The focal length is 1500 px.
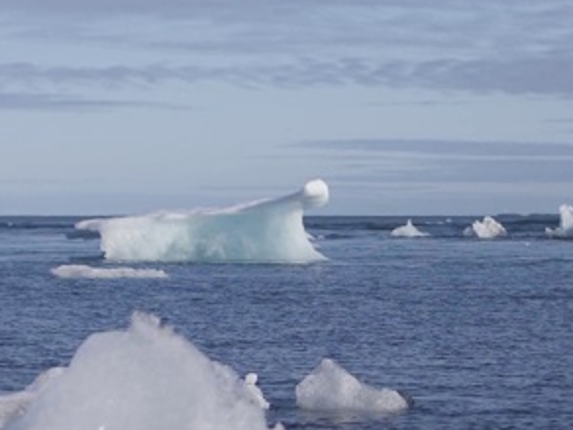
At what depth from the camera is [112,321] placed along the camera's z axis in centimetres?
2391

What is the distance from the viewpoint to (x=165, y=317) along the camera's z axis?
24.3 meters

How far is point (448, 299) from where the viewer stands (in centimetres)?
2778

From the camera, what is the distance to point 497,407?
13.9 metres

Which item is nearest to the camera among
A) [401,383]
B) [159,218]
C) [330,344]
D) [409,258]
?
[401,383]

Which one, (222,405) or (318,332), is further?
(318,332)

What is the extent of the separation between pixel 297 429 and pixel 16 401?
3242 millimetres

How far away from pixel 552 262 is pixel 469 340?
2342 cm

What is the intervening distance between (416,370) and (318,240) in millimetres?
46372

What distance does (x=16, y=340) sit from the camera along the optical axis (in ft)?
65.5

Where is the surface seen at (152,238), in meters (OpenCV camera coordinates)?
(-3.57, 0.63, 40.07)

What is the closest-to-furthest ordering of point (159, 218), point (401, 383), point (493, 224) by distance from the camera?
point (401, 383), point (159, 218), point (493, 224)

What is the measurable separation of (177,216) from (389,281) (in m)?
6.54

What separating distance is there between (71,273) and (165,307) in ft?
24.9

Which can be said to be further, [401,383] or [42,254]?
[42,254]

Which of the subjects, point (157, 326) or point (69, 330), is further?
point (69, 330)

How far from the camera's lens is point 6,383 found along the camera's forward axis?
15398 millimetres

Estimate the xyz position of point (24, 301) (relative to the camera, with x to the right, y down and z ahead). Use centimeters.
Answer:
(-466, 154, 2697)

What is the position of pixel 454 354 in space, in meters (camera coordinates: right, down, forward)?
(2.07, 1.72, 18.40)

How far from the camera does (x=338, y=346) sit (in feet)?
64.2

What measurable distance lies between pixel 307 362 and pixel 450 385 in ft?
8.98

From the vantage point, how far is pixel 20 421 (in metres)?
6.90

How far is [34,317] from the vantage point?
23.7m
